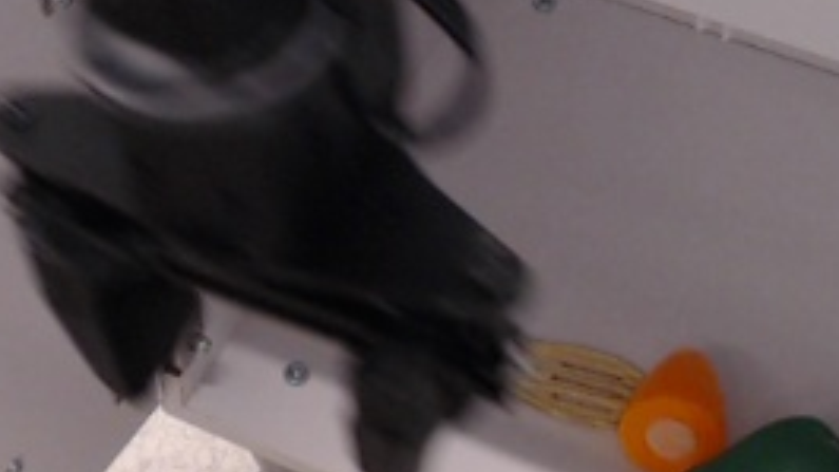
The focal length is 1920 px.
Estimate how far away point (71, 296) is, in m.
0.347
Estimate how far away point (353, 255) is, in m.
0.312
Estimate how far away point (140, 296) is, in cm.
35.9
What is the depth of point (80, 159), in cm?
33.0
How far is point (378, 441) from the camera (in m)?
0.332
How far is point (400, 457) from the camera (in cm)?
33.3
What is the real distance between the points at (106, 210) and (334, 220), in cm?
4.9
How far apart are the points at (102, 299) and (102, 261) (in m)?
0.009
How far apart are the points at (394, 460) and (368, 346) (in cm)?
2.2
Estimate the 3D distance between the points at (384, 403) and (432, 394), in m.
0.011
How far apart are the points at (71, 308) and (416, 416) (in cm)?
7.1
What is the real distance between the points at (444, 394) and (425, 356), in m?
0.008
